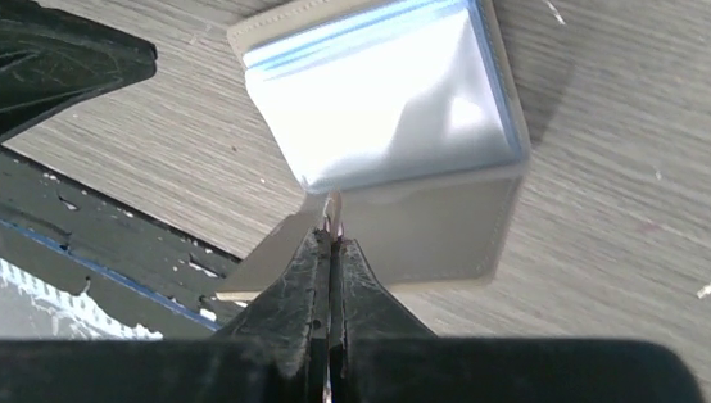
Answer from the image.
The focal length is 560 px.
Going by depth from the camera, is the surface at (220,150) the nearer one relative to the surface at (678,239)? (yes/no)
no
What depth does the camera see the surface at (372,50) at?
20.1 cm
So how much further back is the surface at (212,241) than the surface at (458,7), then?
12.3 cm
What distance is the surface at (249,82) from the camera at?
22.9 cm
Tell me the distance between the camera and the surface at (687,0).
16.8 cm
